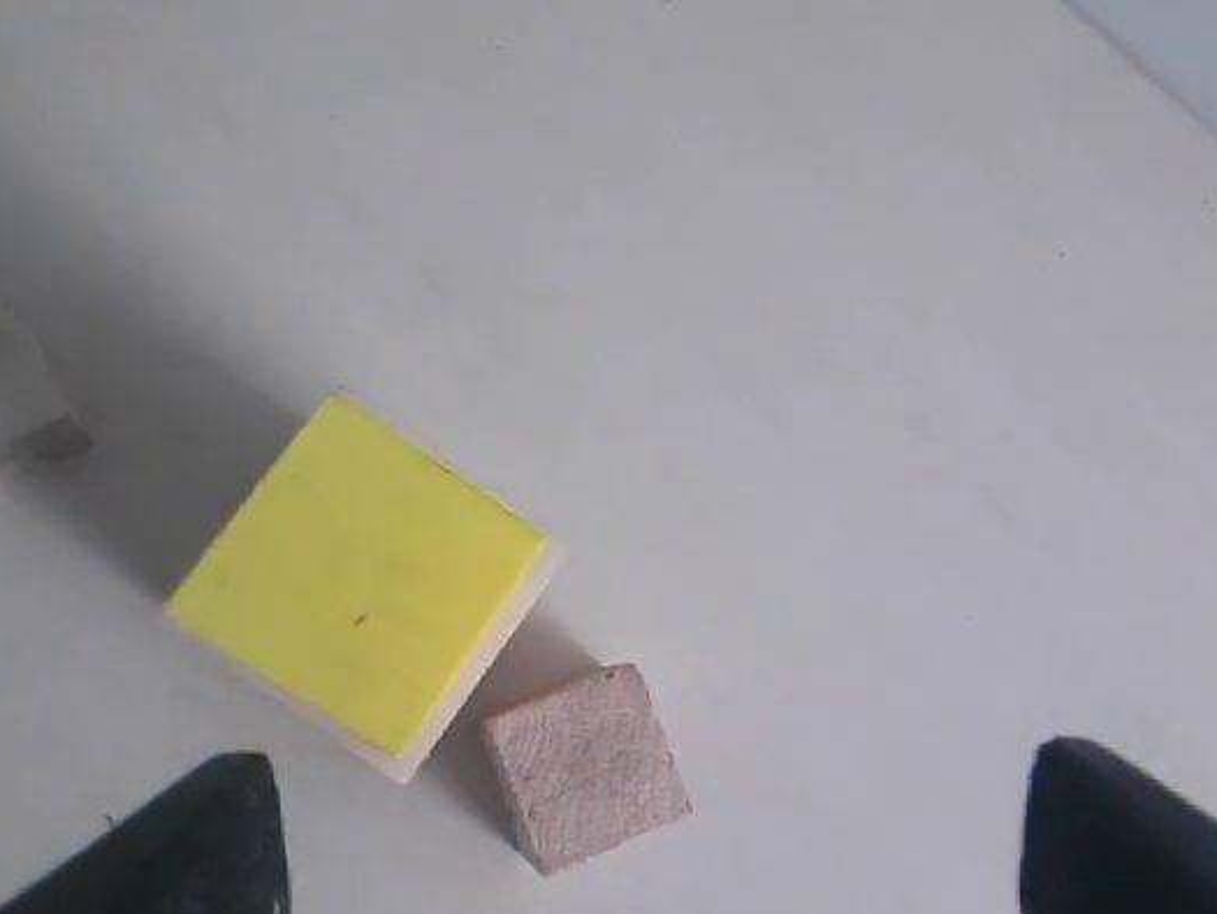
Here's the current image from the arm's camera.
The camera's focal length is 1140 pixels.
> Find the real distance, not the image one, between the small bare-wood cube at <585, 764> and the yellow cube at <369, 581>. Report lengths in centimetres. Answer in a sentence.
The estimated distance from the yellow cube at <369, 581> to the small bare-wood cube at <585, 764> is 11.8 centimetres.
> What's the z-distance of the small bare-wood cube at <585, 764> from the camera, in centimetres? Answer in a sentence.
Measured from the camera, the small bare-wood cube at <585, 764> is 34.5 centimetres away.
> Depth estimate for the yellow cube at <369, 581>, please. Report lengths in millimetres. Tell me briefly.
The yellow cube at <369, 581> sits 253 millimetres from the camera.
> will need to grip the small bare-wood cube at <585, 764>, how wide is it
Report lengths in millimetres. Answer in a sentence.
Width-wise, the small bare-wood cube at <585, 764> comes in at 51 millimetres.
